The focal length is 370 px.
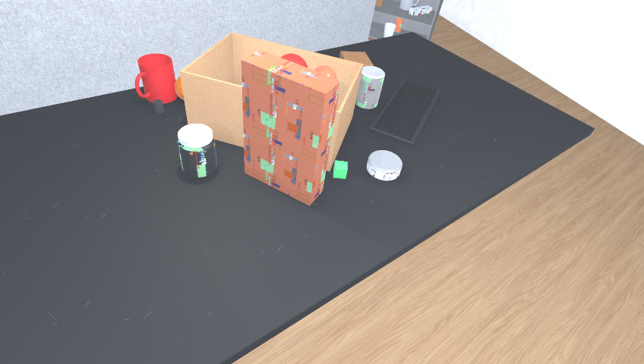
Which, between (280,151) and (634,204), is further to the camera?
(634,204)

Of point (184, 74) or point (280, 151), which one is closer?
point (280, 151)

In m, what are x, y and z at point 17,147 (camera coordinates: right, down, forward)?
(-0.692, -0.079, 0.842)

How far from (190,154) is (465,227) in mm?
1445

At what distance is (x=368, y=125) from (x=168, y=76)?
0.568m

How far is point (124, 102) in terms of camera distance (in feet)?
3.331

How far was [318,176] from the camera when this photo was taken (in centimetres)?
78.4

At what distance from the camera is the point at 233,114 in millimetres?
879

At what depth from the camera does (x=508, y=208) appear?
194.8cm

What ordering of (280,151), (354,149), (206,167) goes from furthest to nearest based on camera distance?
(354,149)
(206,167)
(280,151)

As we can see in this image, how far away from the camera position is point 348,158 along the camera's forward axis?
955 mm

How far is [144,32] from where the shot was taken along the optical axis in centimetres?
125.7

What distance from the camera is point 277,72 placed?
0.659 meters

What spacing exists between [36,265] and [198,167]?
0.333m

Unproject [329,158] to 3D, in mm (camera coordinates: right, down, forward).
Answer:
(19, -57, 883)

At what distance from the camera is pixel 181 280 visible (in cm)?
65.1

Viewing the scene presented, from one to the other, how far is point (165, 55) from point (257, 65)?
0.490 m
